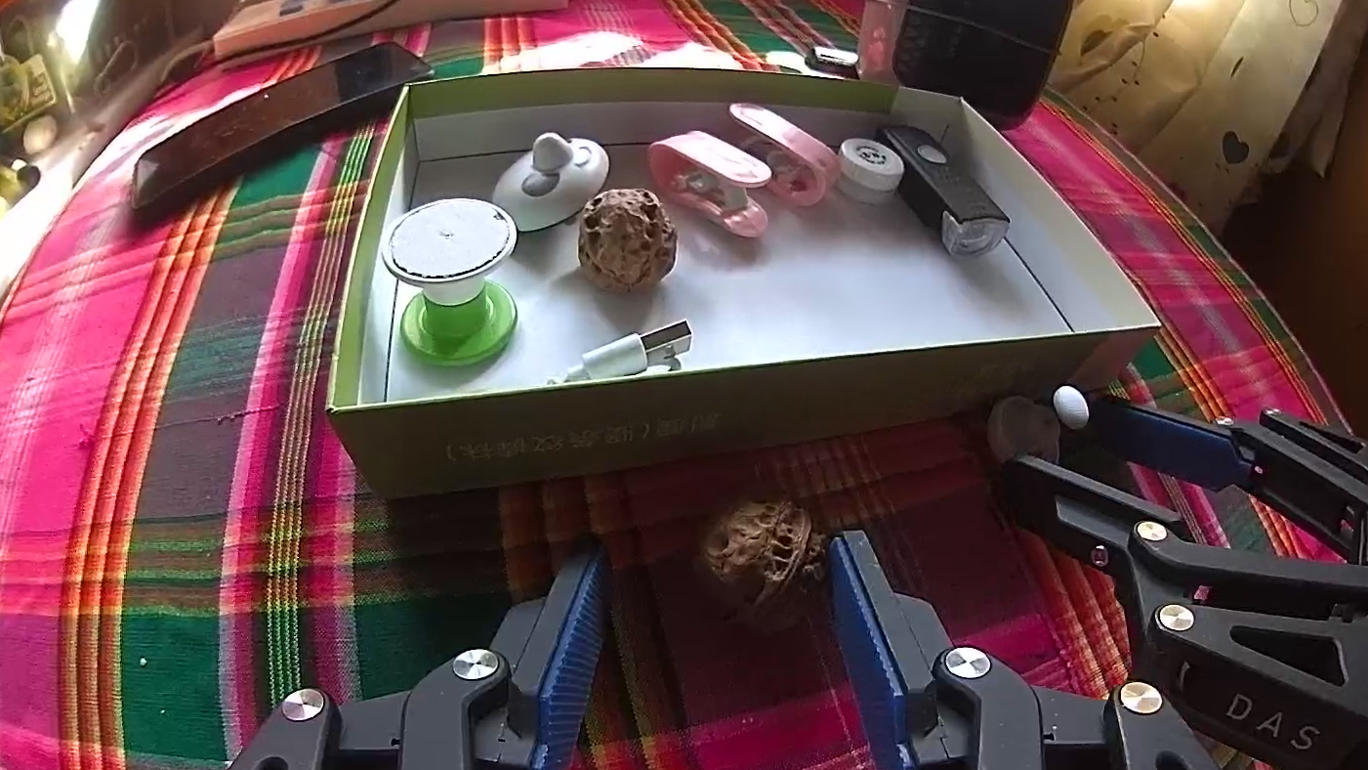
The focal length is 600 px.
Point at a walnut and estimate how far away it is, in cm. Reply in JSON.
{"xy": [628, 239], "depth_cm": 15.8}
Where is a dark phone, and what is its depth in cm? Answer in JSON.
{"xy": [275, 120], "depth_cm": 19.7}
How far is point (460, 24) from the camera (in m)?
0.300
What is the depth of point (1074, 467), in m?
0.169
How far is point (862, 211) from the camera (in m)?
0.226
